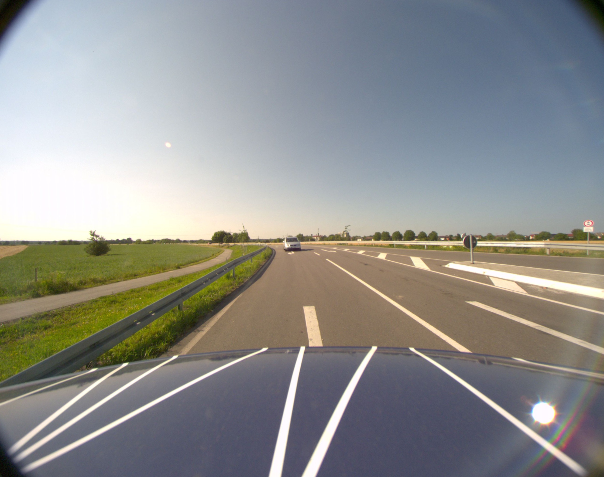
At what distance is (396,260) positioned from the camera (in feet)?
42.4

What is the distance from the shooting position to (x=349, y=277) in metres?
8.61

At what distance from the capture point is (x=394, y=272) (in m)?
9.05

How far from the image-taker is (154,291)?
11.0 m

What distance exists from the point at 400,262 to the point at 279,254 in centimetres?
1170

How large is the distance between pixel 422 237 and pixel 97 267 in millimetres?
49016

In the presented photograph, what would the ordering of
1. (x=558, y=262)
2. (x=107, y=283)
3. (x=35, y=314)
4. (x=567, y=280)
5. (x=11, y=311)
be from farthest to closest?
(x=107, y=283) → (x=558, y=262) → (x=11, y=311) → (x=35, y=314) → (x=567, y=280)

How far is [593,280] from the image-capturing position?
6.09 metres

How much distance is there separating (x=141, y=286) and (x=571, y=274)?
19731 mm

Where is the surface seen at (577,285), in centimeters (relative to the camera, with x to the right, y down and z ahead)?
(733, 119, 566)

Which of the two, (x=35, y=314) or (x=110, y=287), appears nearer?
(x=35, y=314)

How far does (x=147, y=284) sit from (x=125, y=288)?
1.15 meters

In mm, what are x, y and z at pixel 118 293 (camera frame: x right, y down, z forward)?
(-9081, 2592, 10420)

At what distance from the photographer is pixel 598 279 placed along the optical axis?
680cm

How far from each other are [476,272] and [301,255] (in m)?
12.9

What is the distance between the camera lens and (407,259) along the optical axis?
1372 cm

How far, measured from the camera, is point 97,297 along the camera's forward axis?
9.63 m

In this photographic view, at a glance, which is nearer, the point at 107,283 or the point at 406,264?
the point at 406,264

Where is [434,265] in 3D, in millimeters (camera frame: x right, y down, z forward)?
(6699, 1240, 10799)

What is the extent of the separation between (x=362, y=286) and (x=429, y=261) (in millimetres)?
7660

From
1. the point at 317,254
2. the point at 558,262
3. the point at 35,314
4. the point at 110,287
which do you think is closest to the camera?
the point at 35,314

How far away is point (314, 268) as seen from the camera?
36.4 ft

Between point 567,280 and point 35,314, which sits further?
point 35,314
